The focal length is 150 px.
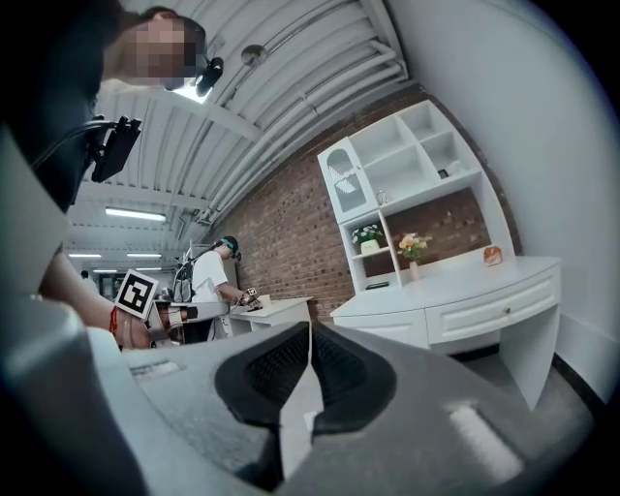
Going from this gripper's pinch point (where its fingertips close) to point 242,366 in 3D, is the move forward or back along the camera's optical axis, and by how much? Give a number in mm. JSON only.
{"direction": "back", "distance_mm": 57}

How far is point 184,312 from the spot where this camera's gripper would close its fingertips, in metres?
0.25

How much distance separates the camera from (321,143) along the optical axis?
4.958 ft

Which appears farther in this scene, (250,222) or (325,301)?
(250,222)

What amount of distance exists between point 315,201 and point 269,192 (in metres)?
0.83

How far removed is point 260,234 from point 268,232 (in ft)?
0.66

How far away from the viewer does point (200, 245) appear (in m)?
2.47

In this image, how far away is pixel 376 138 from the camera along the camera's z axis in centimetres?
96.9

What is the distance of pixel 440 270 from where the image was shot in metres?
0.81

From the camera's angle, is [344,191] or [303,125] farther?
[303,125]

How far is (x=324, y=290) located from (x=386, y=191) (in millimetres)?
1060

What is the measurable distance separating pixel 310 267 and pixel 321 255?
188mm

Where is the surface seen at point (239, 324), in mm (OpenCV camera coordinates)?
(-814, 854, 1473)

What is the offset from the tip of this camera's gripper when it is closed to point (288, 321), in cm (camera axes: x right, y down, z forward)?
(-18.4, 54.7, 103.8)

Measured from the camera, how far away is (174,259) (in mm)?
3663

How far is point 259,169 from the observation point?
189.9cm

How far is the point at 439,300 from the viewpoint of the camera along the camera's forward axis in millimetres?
417

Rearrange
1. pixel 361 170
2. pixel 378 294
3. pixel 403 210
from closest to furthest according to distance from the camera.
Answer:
pixel 378 294, pixel 361 170, pixel 403 210

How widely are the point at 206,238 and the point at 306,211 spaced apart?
338.5 centimetres

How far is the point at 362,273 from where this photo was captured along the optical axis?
107.2cm

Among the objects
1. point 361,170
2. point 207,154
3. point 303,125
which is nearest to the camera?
point 361,170

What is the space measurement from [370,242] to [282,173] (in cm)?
155.1

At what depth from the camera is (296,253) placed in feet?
5.40

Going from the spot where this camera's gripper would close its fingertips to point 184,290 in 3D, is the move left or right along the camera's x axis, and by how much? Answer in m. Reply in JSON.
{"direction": "left", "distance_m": 1.013}

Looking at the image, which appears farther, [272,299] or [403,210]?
[272,299]

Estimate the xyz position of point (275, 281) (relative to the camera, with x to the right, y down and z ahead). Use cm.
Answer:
(-45.8, 41.6, 184.0)

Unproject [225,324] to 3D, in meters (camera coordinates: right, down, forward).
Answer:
(-1.020, 0.889, 1.488)
